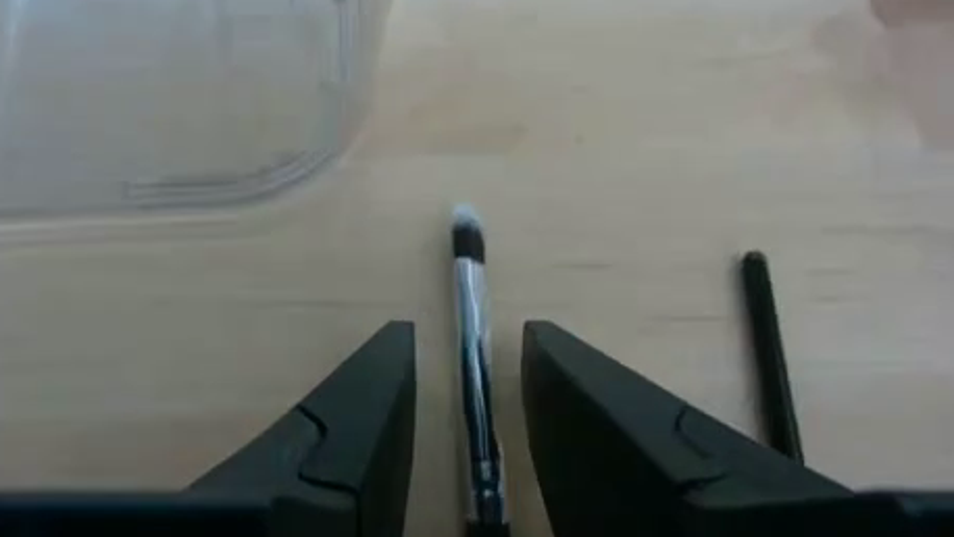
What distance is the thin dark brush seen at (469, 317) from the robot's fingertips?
I estimate 5 millimetres.
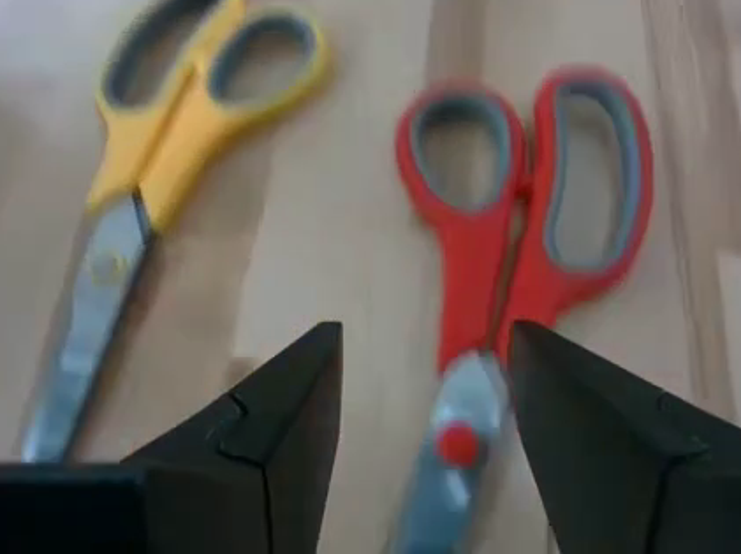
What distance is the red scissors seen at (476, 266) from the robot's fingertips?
I estimate 46 millimetres.
